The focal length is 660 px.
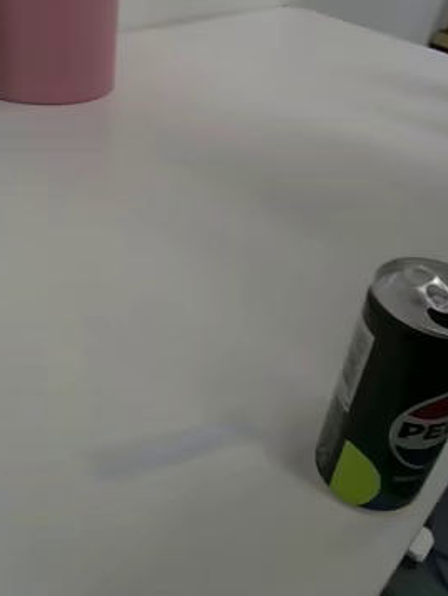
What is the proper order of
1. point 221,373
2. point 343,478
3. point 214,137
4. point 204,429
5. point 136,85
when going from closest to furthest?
point 343,478 < point 204,429 < point 221,373 < point 214,137 < point 136,85

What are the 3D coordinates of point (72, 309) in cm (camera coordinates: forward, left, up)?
(37.9, 8.7, -0.7)

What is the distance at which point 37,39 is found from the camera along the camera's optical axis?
1.928 ft

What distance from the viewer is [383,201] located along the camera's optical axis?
21.65 inches

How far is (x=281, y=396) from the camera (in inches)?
13.53

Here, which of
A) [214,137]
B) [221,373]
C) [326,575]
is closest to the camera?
[326,575]

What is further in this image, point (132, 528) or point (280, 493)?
point (280, 493)

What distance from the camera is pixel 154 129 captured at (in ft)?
2.014

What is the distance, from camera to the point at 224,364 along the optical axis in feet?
1.173

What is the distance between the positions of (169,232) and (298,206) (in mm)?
117

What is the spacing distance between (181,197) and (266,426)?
23.9cm

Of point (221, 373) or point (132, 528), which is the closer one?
point (132, 528)

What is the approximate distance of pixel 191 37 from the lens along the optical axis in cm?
86.5

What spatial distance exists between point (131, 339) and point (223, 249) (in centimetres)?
11.8

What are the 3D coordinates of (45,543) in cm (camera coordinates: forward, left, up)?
(25.7, 7.0, -9.7)

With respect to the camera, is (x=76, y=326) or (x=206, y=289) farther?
(x=206, y=289)

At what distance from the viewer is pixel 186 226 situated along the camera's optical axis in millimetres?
474

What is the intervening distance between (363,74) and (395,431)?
2.244ft

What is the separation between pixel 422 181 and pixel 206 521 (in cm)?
42.3

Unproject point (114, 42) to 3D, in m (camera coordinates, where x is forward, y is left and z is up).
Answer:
(0.652, 0.107, 0.251)

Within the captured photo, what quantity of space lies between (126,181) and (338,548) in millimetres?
342

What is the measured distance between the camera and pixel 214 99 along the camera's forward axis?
697 mm

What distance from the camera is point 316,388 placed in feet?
1.156
